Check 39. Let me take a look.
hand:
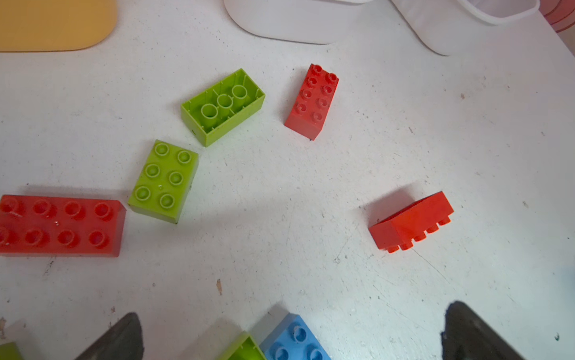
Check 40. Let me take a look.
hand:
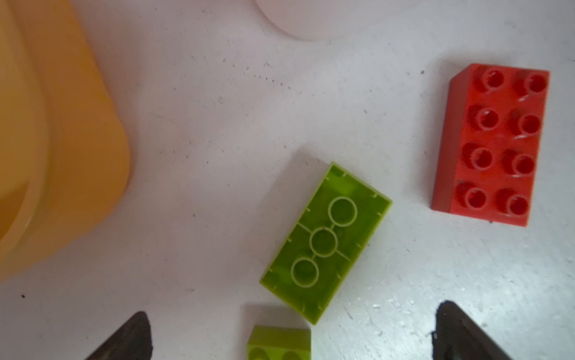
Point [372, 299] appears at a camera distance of one hundred forty-five millimetres.
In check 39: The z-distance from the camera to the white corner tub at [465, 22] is three hundred thirteen millimetres.
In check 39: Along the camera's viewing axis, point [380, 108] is two hundred ninety-seven millimetres out.
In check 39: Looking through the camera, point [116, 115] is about two hundred three millimetres away.
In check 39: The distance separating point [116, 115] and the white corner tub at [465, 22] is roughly three hundred seventy-two millimetres.
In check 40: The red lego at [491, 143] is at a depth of one hundred twenty-three millimetres.
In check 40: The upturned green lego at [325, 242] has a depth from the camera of one hundred twenty-nine millimetres.
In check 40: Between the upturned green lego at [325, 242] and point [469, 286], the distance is seventy-eight millimetres.
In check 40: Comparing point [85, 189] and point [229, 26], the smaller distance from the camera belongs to point [85, 189].
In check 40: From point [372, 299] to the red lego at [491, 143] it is eighty-nine millimetres.
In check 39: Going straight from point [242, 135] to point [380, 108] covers one hundred fifty-nine millimetres.
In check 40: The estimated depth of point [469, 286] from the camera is one hundred forty-one millimetres.
